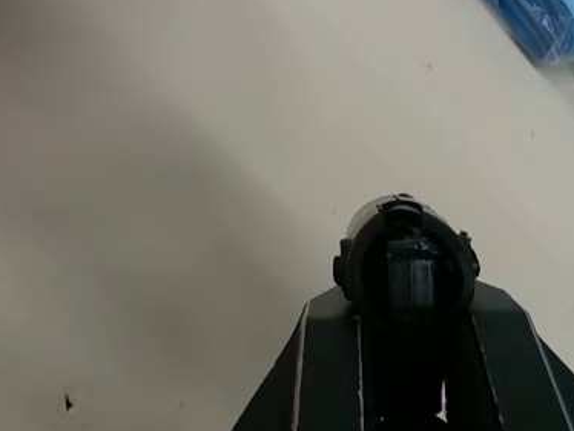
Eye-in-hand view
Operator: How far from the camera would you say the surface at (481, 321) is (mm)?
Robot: It's about 73mm away.
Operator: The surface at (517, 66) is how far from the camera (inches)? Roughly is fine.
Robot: It's roughly 17in from the lens.
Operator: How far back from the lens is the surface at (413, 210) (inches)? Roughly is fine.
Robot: 3in, roughly.
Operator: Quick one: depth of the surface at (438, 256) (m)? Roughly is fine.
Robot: Depth: 0.08m.
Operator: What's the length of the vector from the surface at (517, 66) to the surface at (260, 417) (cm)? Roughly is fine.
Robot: My estimate is 42cm.
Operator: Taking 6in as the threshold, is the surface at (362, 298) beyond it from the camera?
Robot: no
